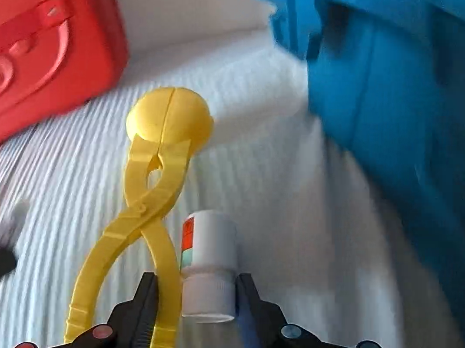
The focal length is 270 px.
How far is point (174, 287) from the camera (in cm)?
10.6
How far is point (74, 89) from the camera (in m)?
0.226
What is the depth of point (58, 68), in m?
0.202
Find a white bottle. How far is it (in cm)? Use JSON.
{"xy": [208, 262], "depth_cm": 10.9}
